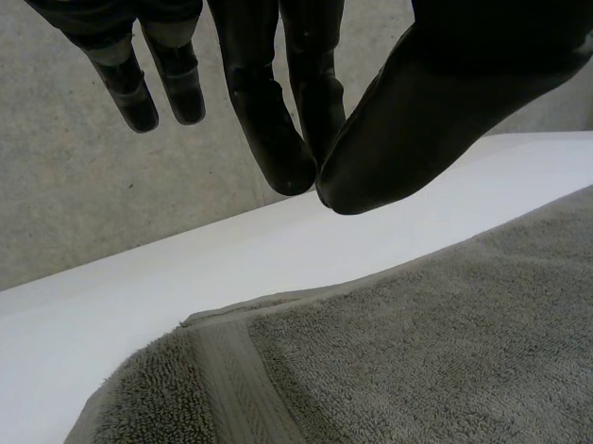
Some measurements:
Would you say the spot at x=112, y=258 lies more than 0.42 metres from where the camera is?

Yes

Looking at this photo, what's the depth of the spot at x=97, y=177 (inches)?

The distance from the camera to the spot at x=97, y=177 is 22.7 inches.

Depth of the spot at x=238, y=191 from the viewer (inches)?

The distance from the camera to the spot at x=238, y=191 is 26.8 inches.

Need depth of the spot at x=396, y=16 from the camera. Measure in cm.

In camera coordinates, the spot at x=396, y=16 has a depth of 75.9 centimetres.

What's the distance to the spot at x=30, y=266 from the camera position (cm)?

From the viewpoint of this photo, the spot at x=30, y=266 is 55.8 centimetres away.

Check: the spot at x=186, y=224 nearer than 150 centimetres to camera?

Yes

